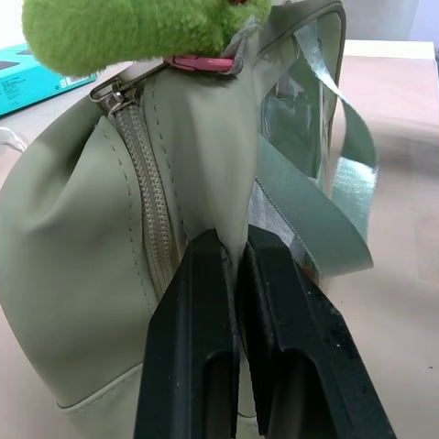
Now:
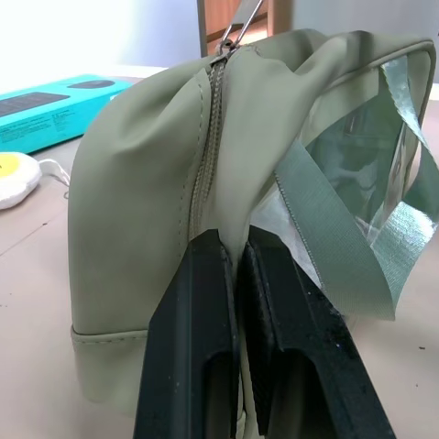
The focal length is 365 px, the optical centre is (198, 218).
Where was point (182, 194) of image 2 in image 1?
moved
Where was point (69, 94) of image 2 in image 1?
[18, 61]
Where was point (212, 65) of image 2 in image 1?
moved
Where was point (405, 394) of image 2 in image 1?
hidden
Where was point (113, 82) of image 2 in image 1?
hidden
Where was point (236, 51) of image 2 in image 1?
moved
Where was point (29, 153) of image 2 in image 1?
out of view
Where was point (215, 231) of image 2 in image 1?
on the gripper
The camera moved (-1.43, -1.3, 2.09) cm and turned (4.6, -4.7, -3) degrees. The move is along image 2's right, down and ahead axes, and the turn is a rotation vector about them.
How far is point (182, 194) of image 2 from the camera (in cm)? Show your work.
Match in image 1: it moved, so can't triangulate
Estimated depth: about 10.8 cm
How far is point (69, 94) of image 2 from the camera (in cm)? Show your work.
Match in image 1: (18, 61)
Lens distortion: small
With the camera's turn undone = (18, 61) rotated by (-4.6, 4.7, 3) degrees = (66, 92)
Parallax in x = 66 - 69 = -3 px, too small to triangulate
Estimated depth: about 53.7 cm
